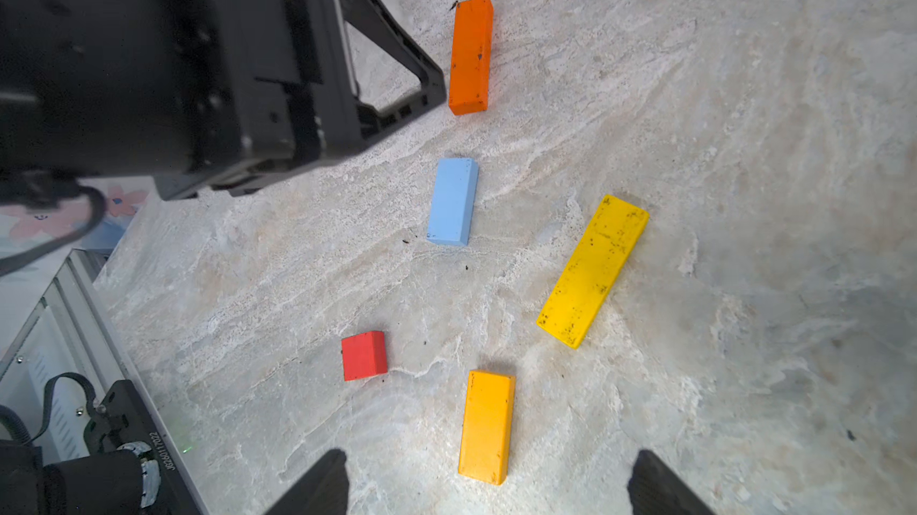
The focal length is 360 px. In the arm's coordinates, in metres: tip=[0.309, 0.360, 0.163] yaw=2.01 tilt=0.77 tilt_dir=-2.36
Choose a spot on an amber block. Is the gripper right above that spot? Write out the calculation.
Amber block: at (487, 425)
Where the gripper would land: (566, 409)
Offset right in the image: about -0.048 m
Offset up in the image: about -0.010 m
Image right, in the arm's axes = (cos(yaw), sin(yaw)) = (cos(2.01), sin(2.01)) = (-0.425, 0.905)
Image up, in the arm's axes = (-sin(yaw), cos(yaw)) = (-0.905, -0.425)
Move = offset right * image right + offset up * image up = -0.048 * (-0.425, 0.905) + (-0.010) * (-0.905, -0.425) = (0.029, -0.039) m
New position = tip + move = (0.309, 0.360) + (0.029, -0.039) = (0.338, 0.321) m
Distance to move = sqrt(0.029^2 + (-0.039)^2) = 0.049 m
Lined up (within 0.02 m)? 0.049 >= 0.02, so no
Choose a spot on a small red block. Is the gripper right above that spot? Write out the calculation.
Small red block: at (364, 354)
Where the gripper would land: (566, 409)
Offset right in the image: about -0.144 m
Offset up in the image: about 0.031 m
Image right, in the arm's axes = (cos(yaw), sin(yaw)) = (cos(2.01), sin(2.01)) = (-0.425, 0.905)
Image up, in the arm's axes = (-sin(yaw), cos(yaw)) = (-0.905, -0.425)
Move = offset right * image right + offset up * image up = -0.144 * (-0.425, 0.905) + 0.031 * (-0.905, -0.425) = (0.033, -0.143) m
New position = tip + move = (0.309, 0.360) + (0.033, -0.143) = (0.342, 0.217) m
Distance to move = sqrt(0.033^2 + (-0.143)^2) = 0.147 m
Lined up (within 0.02 m)? 0.147 >= 0.02, so no
